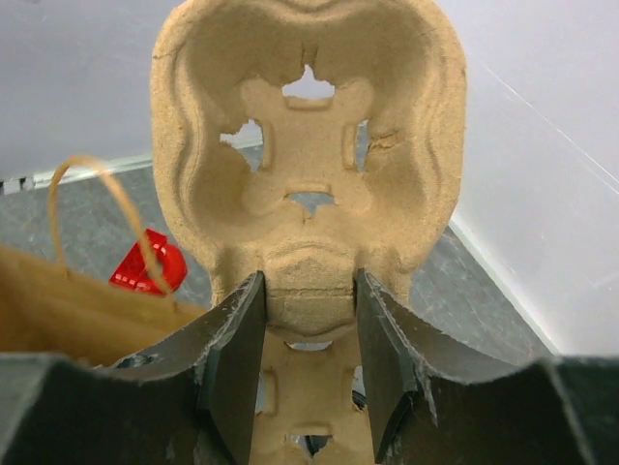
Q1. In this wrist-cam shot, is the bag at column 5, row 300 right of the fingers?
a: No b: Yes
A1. a

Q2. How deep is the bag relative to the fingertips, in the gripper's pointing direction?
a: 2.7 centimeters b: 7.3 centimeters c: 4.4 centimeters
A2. b

